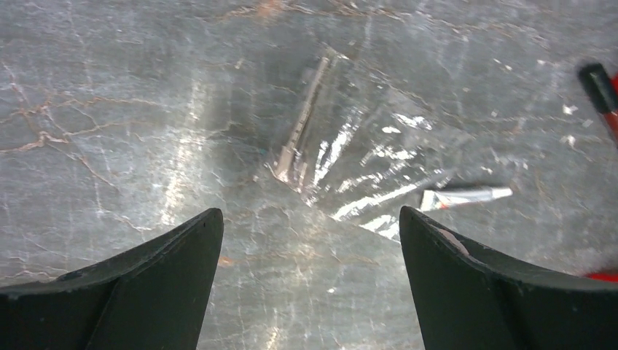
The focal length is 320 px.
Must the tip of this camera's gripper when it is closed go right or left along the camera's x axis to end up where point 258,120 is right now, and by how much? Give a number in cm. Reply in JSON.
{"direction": "left", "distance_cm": 3.3}

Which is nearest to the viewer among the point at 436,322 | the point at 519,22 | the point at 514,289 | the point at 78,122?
the point at 514,289

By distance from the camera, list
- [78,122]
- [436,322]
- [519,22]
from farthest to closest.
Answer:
[519,22]
[78,122]
[436,322]

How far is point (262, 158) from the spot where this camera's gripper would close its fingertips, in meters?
0.073

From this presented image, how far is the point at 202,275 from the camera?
0.119 metres

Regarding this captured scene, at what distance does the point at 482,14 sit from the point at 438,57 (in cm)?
4.0

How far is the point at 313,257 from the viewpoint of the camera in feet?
0.766

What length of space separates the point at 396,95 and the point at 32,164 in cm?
23.0

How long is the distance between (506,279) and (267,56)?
17.2 centimetres

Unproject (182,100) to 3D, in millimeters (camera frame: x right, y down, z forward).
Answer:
(-80, -45, 190)

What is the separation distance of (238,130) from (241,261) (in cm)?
9.3

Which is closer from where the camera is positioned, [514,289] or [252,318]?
[514,289]

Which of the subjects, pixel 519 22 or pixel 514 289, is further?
pixel 519 22

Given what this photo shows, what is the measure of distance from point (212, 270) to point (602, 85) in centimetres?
28.9

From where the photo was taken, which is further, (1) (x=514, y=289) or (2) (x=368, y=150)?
(2) (x=368, y=150)

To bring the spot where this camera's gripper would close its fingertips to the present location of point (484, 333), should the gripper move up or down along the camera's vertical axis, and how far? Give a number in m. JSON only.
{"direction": "down", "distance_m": 0.019}

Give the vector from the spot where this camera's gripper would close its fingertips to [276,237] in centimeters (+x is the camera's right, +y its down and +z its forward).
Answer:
(-2.5, 2.5, 7.5)

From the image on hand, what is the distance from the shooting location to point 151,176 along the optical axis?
19.9 cm

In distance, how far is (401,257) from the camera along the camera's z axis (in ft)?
0.811

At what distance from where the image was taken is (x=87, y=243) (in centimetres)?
20.2

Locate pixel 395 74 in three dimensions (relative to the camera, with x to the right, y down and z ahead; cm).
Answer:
(5.4, -6.8, 20.8)

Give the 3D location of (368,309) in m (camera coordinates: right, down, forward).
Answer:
(0.044, 0.108, 0.255)

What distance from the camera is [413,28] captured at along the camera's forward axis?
0.203 metres

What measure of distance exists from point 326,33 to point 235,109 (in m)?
0.073

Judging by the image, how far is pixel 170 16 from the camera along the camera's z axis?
178 millimetres

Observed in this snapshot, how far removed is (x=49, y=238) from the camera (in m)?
0.198

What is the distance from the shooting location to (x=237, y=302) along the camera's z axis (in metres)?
0.232
